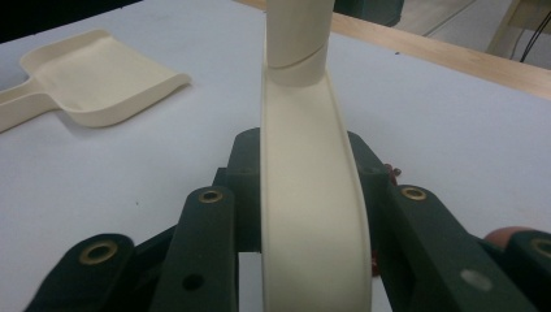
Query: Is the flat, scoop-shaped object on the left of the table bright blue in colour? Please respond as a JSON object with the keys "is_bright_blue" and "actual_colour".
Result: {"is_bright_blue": false, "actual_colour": "cream"}
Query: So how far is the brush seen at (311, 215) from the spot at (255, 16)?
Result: ~15.3in
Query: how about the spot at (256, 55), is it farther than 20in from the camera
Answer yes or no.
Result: no
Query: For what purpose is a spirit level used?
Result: A spirit level is used to check whether a surface is horizontal or vertical.
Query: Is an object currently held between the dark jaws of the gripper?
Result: Yes, an object is held between the jaws.
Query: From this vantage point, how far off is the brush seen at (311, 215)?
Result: ~2.7in
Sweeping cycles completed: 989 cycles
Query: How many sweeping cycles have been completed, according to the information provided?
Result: A total of 989 cycles have been completed.
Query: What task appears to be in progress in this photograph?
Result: Sweeping up a tabletop
